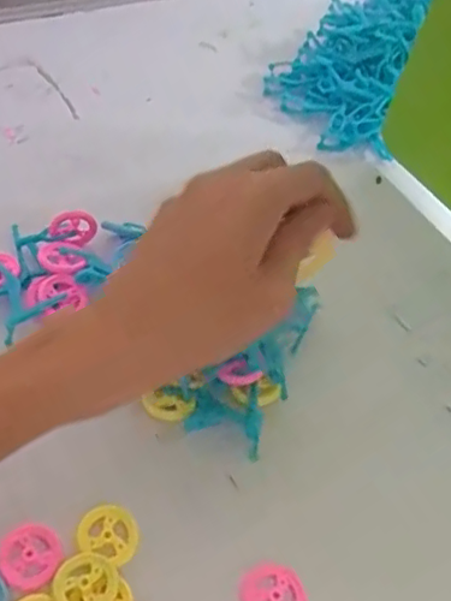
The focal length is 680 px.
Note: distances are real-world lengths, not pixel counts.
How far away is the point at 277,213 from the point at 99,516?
0.570 ft

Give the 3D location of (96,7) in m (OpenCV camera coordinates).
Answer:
(-0.115, -0.262, 0.594)

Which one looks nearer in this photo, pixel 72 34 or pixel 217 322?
pixel 217 322

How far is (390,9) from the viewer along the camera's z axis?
589 mm

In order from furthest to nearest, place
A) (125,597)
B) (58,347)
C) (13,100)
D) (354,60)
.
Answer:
(354,60)
(13,100)
(125,597)
(58,347)

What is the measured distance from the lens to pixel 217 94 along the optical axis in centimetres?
54.5

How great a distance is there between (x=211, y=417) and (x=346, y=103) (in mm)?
301

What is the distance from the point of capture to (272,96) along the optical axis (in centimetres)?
55.4

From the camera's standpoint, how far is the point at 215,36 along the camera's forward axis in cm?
59.7

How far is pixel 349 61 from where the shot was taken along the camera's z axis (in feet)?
1.841

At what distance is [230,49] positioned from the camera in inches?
23.27

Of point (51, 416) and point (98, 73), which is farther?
point (98, 73)

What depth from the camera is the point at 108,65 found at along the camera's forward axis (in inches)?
21.35

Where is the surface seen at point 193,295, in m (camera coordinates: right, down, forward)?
(-0.013, -0.002, 0.266)

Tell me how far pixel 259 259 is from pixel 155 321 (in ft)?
0.157

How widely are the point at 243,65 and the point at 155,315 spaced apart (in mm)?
378

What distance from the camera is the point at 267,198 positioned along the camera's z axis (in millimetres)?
275

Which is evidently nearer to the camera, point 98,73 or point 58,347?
point 58,347

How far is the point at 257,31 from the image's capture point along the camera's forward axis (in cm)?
61.9

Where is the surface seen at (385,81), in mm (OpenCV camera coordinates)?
(128, -177, 557)

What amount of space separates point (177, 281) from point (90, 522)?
0.143 meters

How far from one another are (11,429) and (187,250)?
98 mm

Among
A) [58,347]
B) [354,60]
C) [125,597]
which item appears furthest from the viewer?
[354,60]
